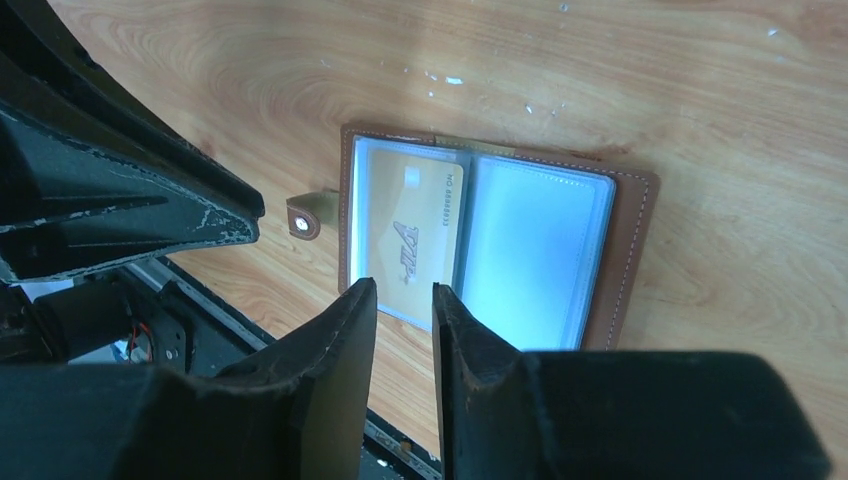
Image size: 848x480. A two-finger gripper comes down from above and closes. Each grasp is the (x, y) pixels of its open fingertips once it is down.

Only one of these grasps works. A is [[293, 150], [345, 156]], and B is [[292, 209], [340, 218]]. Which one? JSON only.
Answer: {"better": "B", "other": "misses"}

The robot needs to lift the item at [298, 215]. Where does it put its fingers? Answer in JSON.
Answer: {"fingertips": [[311, 248], [314, 182]]}

